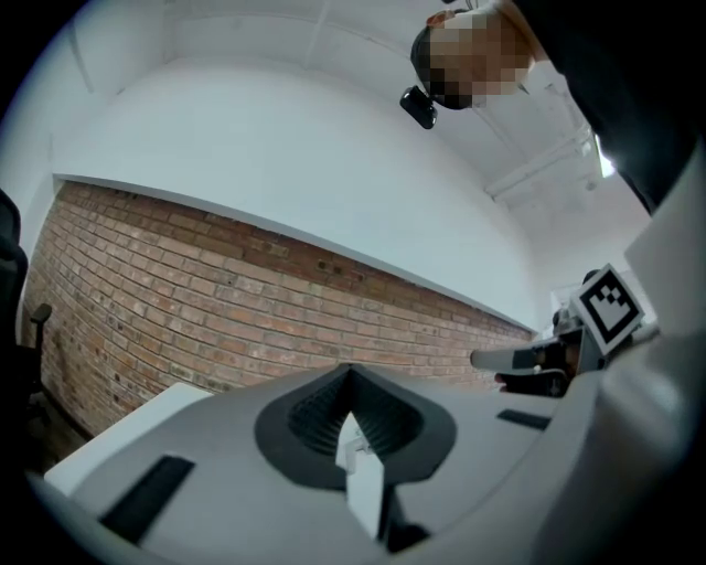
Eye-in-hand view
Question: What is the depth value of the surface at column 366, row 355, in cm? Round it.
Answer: 72 cm

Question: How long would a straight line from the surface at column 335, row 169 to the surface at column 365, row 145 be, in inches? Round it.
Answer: 13 in

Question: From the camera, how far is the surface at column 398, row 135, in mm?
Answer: 963 mm

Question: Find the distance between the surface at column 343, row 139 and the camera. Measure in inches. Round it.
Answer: 29 in

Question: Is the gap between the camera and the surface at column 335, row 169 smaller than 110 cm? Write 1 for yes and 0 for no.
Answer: 1

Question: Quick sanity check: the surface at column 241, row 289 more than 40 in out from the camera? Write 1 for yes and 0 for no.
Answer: 0

